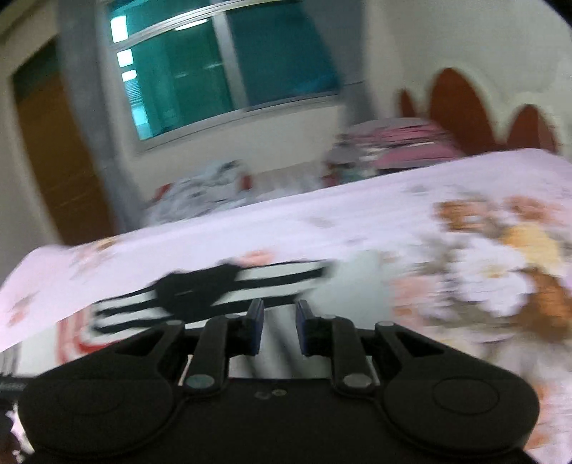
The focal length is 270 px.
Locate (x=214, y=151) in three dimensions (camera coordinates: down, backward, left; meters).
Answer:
(-0.643, -1.769, 0.474)

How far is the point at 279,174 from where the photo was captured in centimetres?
172.6

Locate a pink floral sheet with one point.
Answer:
(483,257)

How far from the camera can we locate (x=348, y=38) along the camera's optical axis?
4.536ft

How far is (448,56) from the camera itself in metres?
0.974

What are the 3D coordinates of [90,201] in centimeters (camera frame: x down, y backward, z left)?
(-34.3, -178.8, 158.6)

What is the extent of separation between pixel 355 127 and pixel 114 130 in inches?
65.74

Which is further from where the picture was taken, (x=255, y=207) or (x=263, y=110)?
(x=263, y=110)

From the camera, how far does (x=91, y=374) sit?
48 mm

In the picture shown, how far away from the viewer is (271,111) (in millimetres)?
1705

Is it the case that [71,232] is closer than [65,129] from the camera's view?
No

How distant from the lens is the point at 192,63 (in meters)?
1.517

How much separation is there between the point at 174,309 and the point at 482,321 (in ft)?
1.237

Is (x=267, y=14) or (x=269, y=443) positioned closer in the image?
(x=269, y=443)

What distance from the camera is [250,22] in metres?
1.407

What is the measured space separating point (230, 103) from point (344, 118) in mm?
823

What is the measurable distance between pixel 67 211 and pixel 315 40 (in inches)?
97.20

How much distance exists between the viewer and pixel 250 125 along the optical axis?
5.627ft

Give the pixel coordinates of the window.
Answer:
[222, 71]
